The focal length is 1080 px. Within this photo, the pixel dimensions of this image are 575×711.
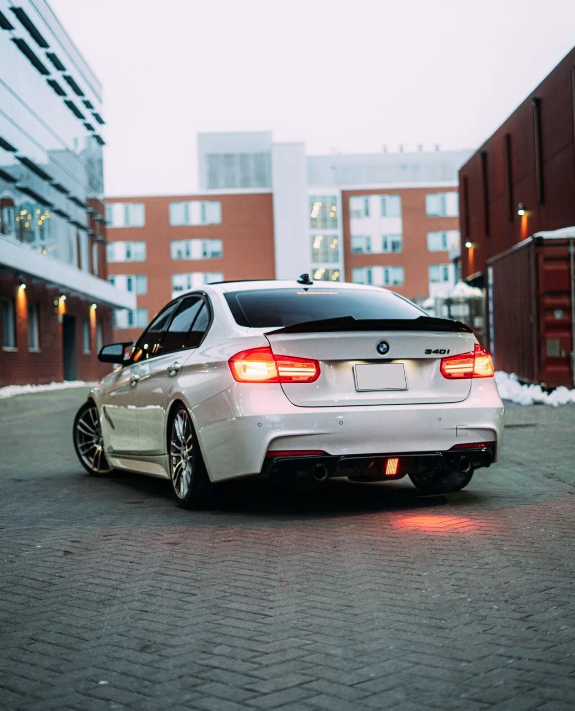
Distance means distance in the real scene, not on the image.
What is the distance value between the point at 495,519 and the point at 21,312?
3270 cm

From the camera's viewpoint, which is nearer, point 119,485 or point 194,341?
point 194,341

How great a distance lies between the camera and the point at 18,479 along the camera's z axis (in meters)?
9.77

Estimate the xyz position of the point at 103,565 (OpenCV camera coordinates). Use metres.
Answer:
(-0.95, 1.08, 5.55)

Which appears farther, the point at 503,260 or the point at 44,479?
the point at 503,260

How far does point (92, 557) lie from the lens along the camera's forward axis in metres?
5.78

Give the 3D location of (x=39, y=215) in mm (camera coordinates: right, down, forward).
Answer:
(-9284, -5225, 40438)

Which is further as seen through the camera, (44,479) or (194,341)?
(44,479)

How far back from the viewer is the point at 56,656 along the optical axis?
3887 mm

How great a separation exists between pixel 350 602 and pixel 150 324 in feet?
15.4

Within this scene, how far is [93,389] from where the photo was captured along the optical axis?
32.1ft

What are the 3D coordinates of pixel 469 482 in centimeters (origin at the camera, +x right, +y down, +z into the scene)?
(139, 97, 826)

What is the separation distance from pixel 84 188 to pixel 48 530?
145ft

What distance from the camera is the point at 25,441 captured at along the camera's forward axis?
563 inches

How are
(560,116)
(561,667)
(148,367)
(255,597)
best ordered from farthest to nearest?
1. (560,116)
2. (148,367)
3. (255,597)
4. (561,667)

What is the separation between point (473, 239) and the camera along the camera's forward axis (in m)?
36.0

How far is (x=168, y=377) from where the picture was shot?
7.62 metres

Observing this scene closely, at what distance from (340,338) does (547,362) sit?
529 inches

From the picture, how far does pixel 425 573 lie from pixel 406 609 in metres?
0.70

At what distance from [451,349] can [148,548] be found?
7.69ft

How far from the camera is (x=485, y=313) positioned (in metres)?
25.3

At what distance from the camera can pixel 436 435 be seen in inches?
267

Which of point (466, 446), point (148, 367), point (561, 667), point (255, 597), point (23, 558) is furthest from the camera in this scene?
point (148, 367)
